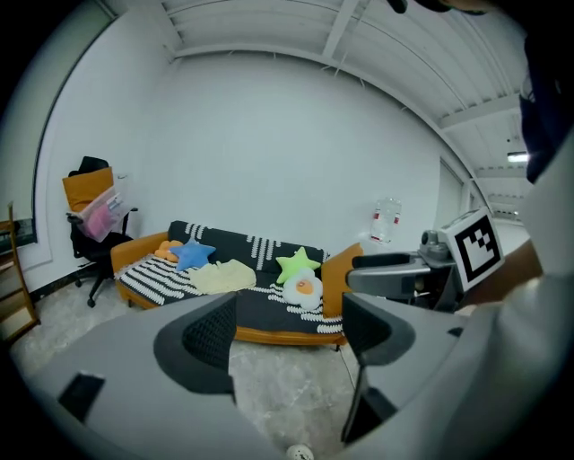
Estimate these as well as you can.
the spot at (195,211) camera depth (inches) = 44.0
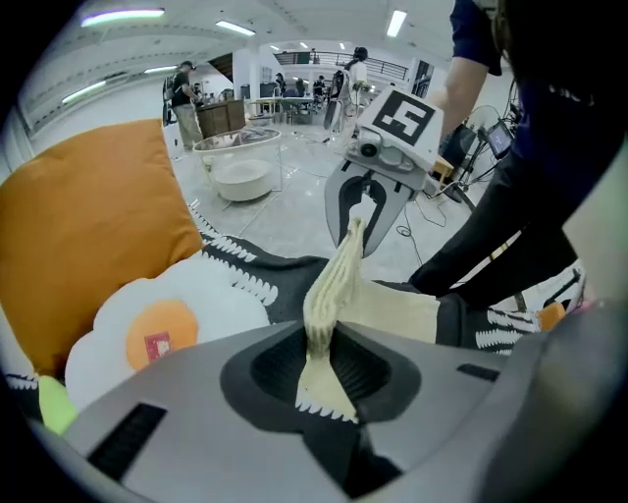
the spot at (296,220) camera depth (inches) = 37.8
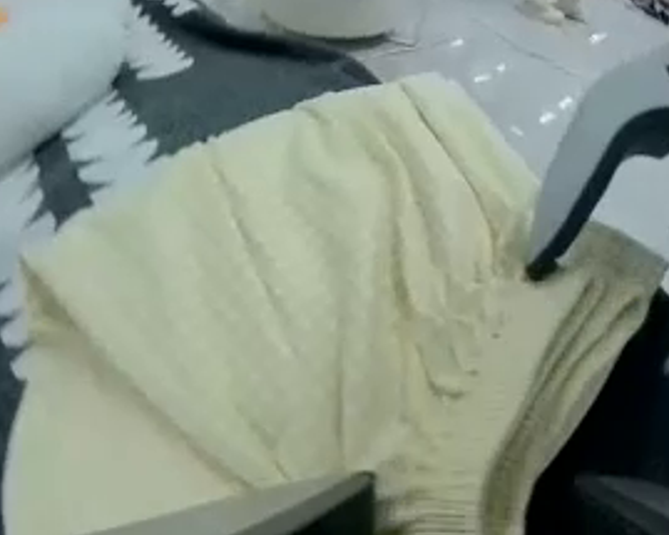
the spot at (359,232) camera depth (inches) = 5.8
